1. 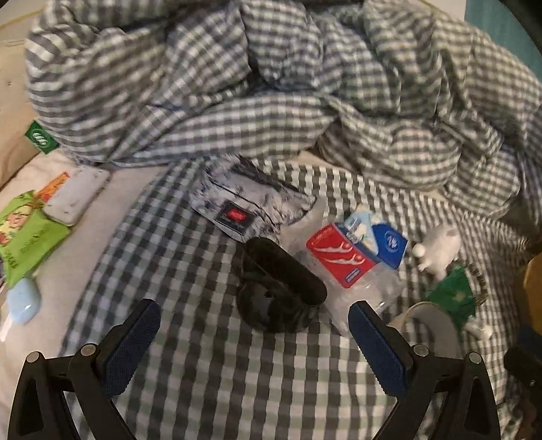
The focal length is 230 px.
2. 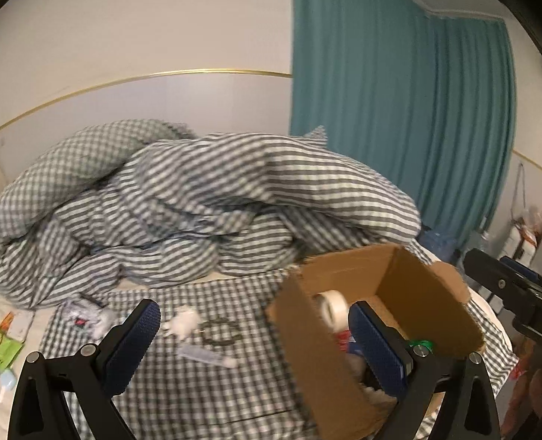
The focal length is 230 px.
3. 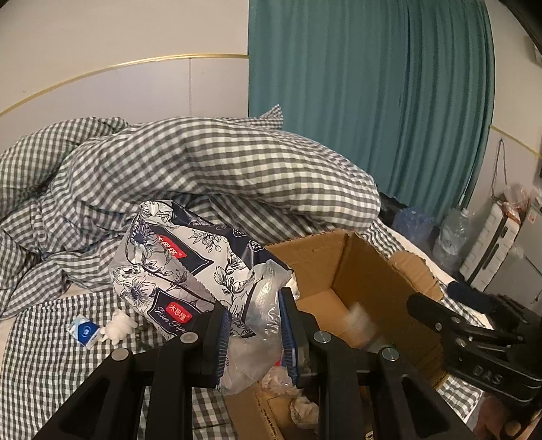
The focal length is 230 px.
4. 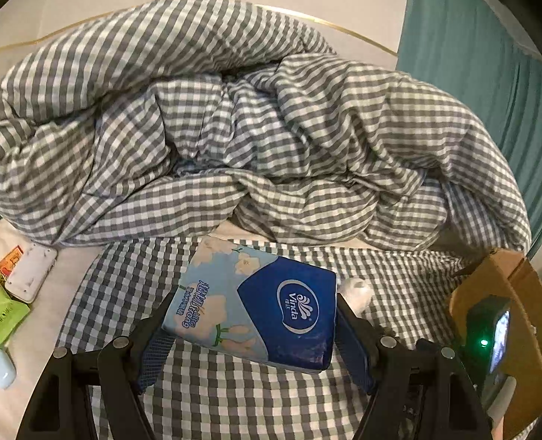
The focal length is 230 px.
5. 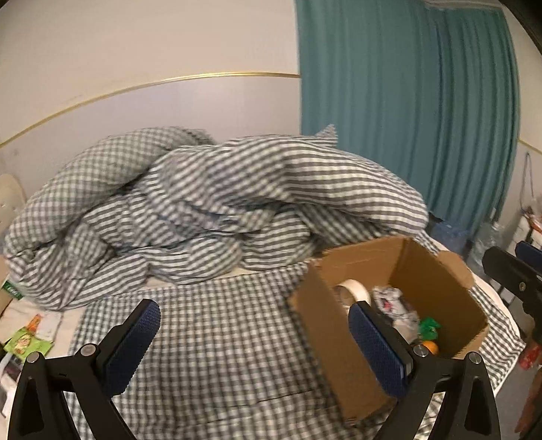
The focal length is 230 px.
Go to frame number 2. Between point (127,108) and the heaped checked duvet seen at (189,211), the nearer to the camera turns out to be the heaped checked duvet seen at (189,211).
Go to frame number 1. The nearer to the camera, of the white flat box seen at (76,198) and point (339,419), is point (339,419).
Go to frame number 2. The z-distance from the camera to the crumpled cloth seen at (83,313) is 13.2in.
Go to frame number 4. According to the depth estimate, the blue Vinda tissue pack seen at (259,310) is 3.5in from the camera.
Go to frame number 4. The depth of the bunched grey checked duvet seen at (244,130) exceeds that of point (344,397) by 4.8in.
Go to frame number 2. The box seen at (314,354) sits 10.2in from the camera.
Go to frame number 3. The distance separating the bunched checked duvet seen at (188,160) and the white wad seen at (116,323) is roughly 12.7in.
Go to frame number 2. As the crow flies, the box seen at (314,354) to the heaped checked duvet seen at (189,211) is 13.9in.
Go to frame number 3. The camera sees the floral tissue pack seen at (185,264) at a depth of 4.6in.
